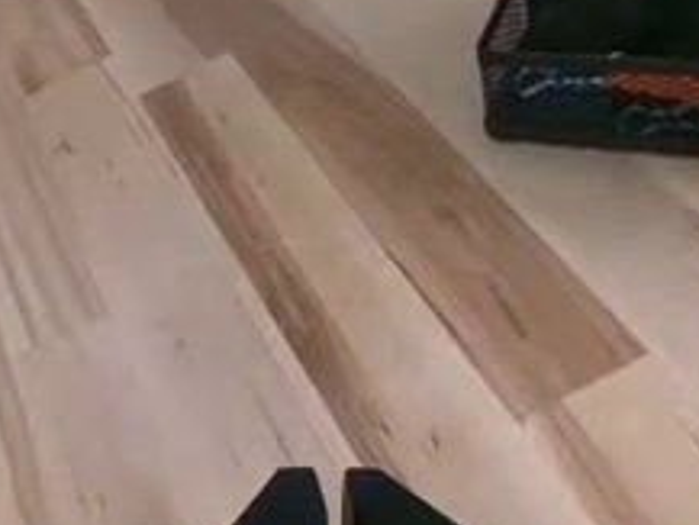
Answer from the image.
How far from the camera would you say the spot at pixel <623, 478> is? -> Depth: 0.279 meters.
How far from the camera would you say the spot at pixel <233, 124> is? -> Depth: 0.416 meters.
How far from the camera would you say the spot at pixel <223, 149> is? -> Depth: 0.406 meters.
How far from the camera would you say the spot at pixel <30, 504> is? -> Depth: 0.309 meters.
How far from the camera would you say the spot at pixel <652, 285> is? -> Depth: 0.320 meters.
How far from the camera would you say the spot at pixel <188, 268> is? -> Depth: 0.365 meters.
